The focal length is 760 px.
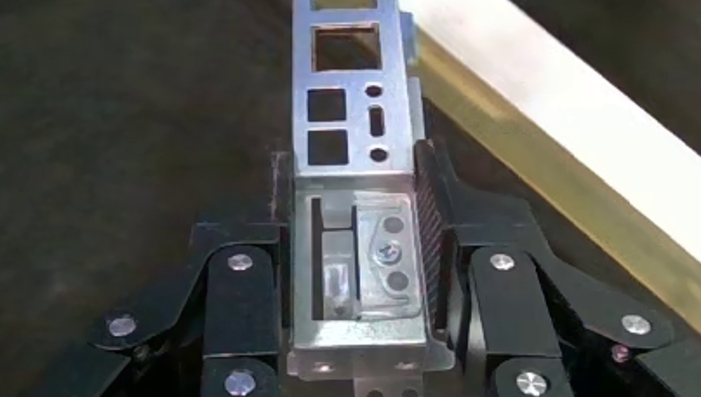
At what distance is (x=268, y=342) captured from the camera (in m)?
0.105

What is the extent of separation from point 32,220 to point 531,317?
22.0 cm

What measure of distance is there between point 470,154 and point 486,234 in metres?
0.245

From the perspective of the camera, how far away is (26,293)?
0.259 metres

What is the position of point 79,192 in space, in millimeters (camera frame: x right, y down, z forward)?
(-106, -2, 289)

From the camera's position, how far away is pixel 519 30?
516 mm

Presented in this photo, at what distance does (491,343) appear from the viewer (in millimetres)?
105

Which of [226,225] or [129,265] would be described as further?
[129,265]

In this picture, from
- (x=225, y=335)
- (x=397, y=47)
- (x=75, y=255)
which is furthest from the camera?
(x=75, y=255)

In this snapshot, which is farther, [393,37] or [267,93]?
[267,93]

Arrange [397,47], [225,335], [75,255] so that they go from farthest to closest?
[75,255] → [397,47] → [225,335]

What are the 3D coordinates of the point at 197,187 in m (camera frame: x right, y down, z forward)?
(-0.064, -0.005, 0.311)

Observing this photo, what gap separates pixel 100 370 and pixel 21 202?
7.92 inches

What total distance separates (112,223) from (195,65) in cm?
9.6

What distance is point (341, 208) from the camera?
165 mm

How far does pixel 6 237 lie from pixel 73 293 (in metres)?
0.033

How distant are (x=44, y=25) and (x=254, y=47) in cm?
9.8

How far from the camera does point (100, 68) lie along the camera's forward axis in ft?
1.072

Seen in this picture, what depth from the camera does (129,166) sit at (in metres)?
0.305

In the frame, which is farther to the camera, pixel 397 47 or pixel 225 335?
pixel 397 47

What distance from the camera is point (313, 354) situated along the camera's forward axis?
5.87 inches

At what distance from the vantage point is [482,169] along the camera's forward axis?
367 mm

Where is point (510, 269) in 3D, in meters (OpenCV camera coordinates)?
(0.025, 0.011, 0.120)
